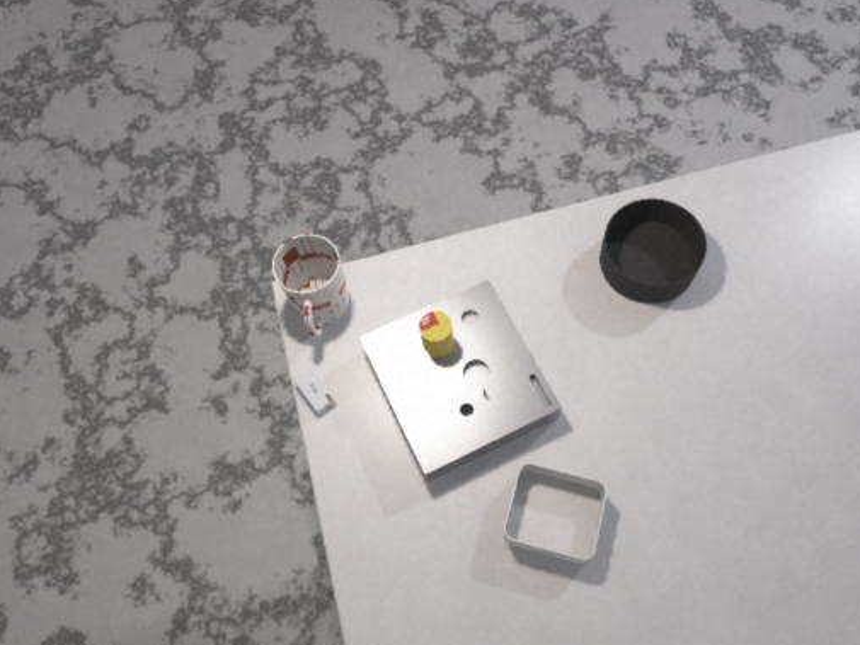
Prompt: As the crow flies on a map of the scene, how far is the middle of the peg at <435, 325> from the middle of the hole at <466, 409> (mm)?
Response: 94 mm

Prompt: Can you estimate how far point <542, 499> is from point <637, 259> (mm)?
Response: 348 mm

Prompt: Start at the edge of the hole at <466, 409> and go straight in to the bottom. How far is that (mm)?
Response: 21 mm

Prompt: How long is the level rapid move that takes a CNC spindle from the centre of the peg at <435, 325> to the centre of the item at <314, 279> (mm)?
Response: 174 mm

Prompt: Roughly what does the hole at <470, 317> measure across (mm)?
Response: 22 mm

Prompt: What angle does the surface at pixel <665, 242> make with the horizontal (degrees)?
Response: 0°

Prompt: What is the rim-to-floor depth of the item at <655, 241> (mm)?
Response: 49 mm

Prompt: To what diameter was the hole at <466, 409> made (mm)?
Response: 18 mm

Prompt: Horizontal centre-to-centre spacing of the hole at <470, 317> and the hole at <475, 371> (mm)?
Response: 72 mm

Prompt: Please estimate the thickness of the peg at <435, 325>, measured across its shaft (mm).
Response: 40 mm

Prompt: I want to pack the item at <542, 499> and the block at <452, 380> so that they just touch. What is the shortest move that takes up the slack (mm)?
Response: 38 mm

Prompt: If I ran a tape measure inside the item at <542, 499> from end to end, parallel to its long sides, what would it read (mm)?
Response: 99 mm

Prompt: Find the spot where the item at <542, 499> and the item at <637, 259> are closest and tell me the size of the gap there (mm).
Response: 251 mm

